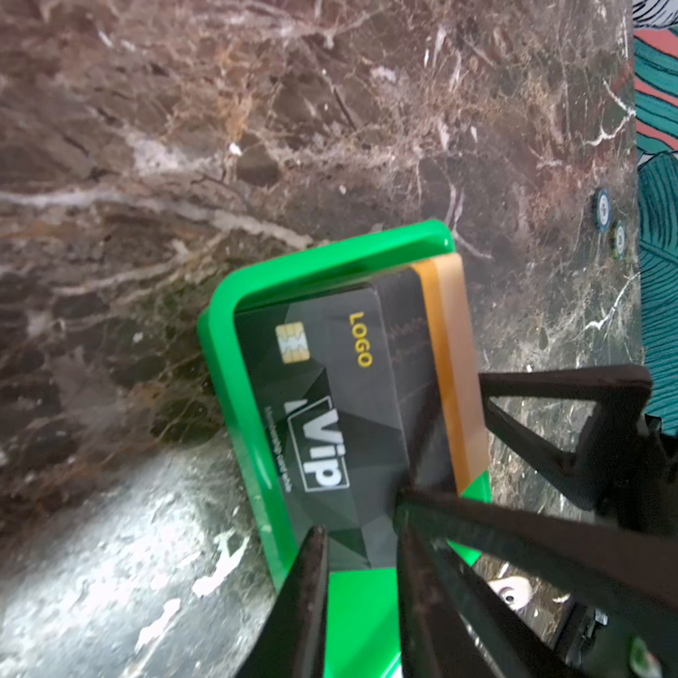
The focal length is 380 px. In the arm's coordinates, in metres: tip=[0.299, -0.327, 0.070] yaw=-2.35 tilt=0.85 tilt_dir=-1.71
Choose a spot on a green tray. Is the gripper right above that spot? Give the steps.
Green tray: pixel (361, 617)
Spot straight below the gripper: (251, 482)
Gap right in the picture ≈ 0.032 m
Gap up in the picture ≈ -0.049 m
Picture right, in the arm's axes = (cos(yaw), sin(yaw)) = (cos(-2.35), sin(-2.35)) = (-0.703, -0.711)
Picture up, in the arm's axes = (-sin(yaw), cos(yaw)) = (0.711, -0.703)
Move = gap right * picture right + gap up * picture up = 0.032 * (-0.703, -0.711) + (-0.049) * (0.711, -0.703) = (-0.057, 0.012) m
Target = tip + move = (0.299, -0.327) + (-0.057, 0.012) = (0.242, -0.315) m
Length of the move = sqrt((-0.057)^2 + 0.012^2) = 0.058 m
Lined up (within 0.02 m)? 0.058 >= 0.02, so no
